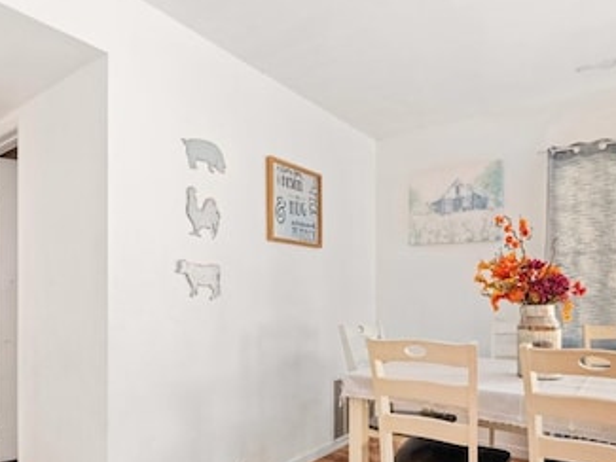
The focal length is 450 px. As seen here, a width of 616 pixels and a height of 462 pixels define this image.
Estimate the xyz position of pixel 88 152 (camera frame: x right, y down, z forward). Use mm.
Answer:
(-967, -324, 2166)

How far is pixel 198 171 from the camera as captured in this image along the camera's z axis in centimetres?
241

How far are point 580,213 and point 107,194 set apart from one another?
2.72m

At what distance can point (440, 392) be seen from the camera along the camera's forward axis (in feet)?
5.05

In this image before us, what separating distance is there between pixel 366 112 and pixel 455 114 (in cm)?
66

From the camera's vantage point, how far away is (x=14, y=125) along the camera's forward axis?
9.20ft

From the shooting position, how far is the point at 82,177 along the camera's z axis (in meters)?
2.18

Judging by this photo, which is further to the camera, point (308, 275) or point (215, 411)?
point (308, 275)

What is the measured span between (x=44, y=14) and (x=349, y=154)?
2.16 meters

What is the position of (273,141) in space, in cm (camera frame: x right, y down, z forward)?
(-19, -52, 292)

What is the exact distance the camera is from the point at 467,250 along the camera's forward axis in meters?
3.34

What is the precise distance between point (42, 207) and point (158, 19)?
42.6 inches

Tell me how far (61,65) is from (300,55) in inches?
46.7

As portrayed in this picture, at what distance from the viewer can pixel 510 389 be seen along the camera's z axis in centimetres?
160

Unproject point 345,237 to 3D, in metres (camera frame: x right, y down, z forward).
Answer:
(0.31, 0.08, 3.48)

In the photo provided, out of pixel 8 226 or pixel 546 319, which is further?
pixel 8 226

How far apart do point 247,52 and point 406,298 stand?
2.08 meters

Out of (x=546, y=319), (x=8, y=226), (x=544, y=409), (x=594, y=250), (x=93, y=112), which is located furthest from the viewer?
(x=8, y=226)

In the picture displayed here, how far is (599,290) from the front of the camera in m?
2.66

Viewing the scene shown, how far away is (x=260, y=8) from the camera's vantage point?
90.7 inches

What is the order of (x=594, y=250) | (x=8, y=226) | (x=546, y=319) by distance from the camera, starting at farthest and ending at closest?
(x=8, y=226), (x=594, y=250), (x=546, y=319)

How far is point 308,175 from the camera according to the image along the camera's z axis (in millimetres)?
3137

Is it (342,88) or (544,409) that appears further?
(342,88)
